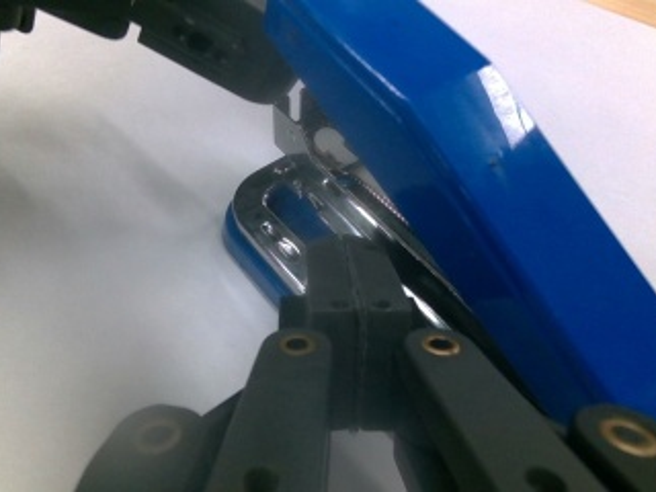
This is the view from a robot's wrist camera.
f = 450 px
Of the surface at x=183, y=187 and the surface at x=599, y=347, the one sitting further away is the surface at x=183, y=187.
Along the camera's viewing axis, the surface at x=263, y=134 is 16.7 centimetres out.
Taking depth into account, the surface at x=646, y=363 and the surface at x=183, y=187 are 13.1 centimetres apart.
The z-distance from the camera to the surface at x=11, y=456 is 9.7 centimetres.
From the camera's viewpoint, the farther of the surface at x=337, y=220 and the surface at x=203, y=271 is the surface at x=203, y=271.
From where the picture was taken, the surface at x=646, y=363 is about 7.3 centimetres away.
